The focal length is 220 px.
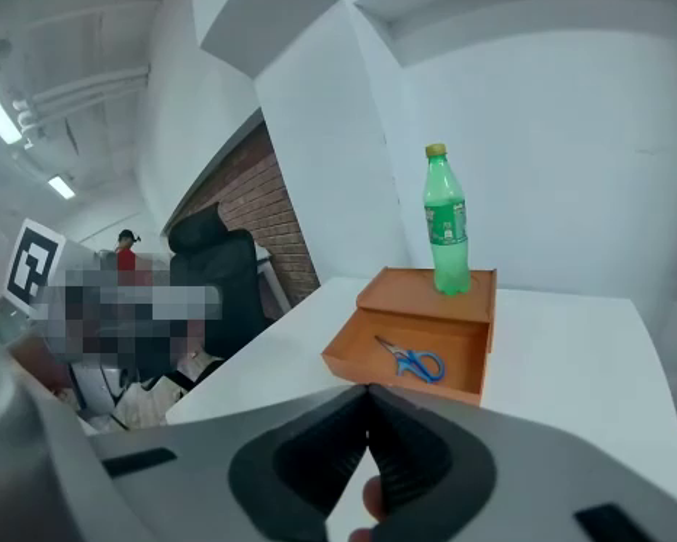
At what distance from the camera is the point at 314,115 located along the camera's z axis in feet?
1.673

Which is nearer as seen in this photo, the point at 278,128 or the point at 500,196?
the point at 500,196

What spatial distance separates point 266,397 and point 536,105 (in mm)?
692

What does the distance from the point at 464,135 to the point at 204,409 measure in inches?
28.37

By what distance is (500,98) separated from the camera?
0.864ft

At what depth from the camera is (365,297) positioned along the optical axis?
0.416 meters

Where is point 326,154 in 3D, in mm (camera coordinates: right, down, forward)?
(-38, -305, 546)

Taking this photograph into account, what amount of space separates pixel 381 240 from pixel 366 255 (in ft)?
0.241

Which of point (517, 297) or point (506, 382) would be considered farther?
point (517, 297)

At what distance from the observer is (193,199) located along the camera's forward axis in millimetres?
1957

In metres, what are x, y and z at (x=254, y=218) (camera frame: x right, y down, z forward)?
(-0.519, -0.323, 1.331)

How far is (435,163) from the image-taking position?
271mm

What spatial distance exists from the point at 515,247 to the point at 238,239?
917 mm

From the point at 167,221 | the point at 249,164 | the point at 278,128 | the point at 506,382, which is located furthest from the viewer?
the point at 167,221

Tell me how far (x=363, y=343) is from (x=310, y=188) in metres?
0.479

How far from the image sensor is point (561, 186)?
0.260 meters

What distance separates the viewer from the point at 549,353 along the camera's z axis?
22.3 cm

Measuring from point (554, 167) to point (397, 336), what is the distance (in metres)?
0.422

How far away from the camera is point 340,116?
1.525 ft

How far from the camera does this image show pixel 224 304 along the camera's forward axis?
93.2 cm

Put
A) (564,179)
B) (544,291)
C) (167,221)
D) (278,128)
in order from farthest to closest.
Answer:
(167,221)
(278,128)
(544,291)
(564,179)

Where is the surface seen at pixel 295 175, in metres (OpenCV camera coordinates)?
(-0.137, -0.298, 0.661)

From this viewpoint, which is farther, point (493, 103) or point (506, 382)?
point (493, 103)
